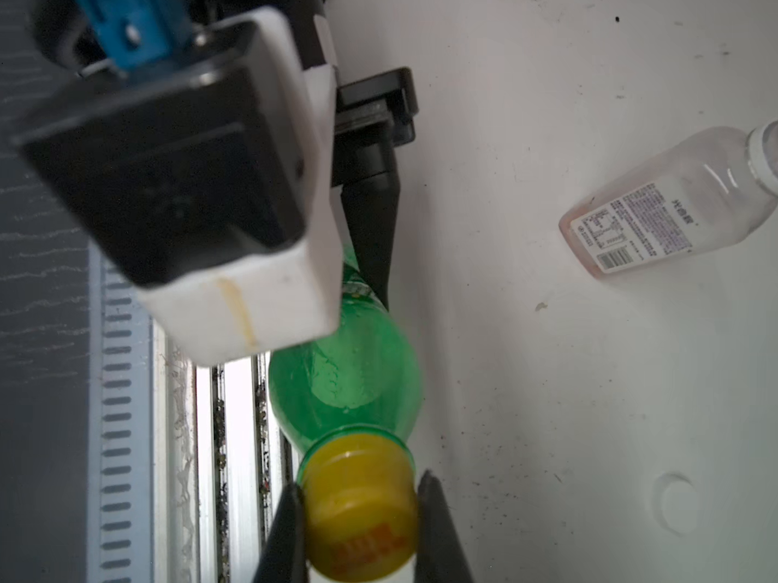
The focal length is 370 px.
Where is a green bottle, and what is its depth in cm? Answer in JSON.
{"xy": [366, 401], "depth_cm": 11.2}
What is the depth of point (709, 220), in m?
0.226
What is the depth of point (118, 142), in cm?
4.3
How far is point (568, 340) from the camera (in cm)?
31.9
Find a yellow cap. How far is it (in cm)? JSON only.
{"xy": [355, 476], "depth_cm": 8.1}
